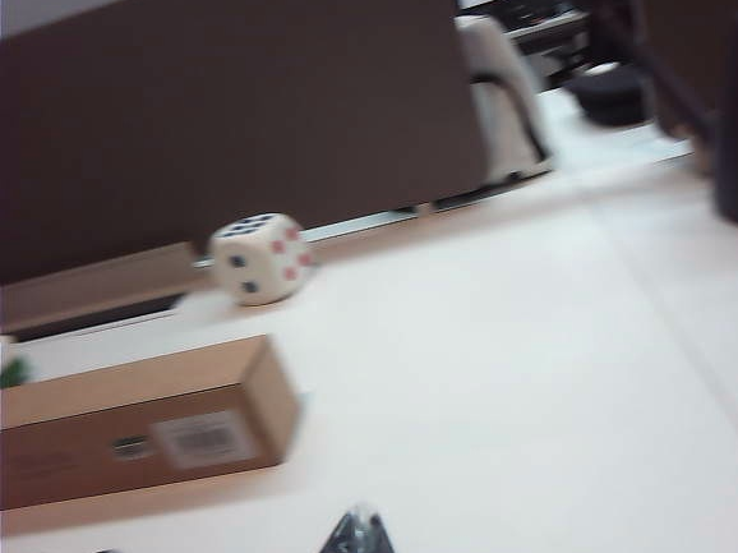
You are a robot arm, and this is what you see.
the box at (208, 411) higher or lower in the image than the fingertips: higher
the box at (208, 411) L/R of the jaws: left
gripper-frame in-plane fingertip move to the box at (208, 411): 128 millimeters left and 180 millimeters down
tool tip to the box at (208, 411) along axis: 212 millimeters
